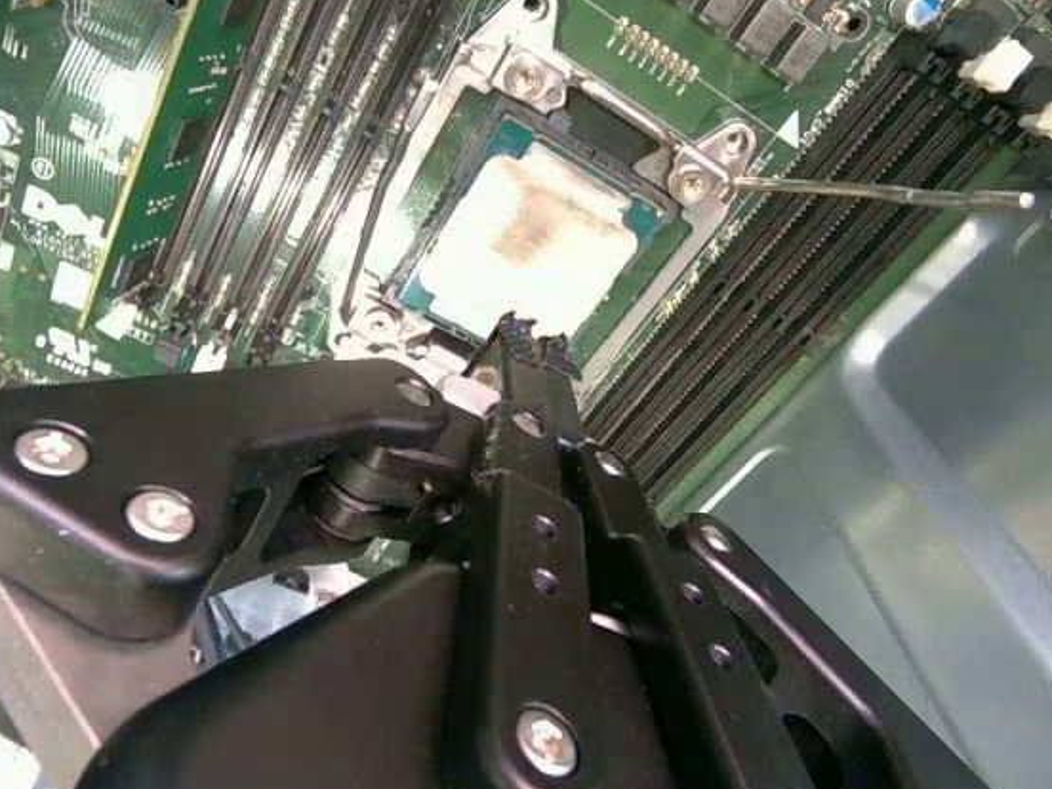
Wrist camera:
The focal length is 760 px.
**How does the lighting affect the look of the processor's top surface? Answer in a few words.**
It looks overexposed, with bright glare

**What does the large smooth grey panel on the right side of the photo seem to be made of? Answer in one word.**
Metal

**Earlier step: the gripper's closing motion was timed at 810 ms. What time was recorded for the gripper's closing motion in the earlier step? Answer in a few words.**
810 ms

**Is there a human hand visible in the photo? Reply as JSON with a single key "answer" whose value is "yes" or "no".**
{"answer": "no"}

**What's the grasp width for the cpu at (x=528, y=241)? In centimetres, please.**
4

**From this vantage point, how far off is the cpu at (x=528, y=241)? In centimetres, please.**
18

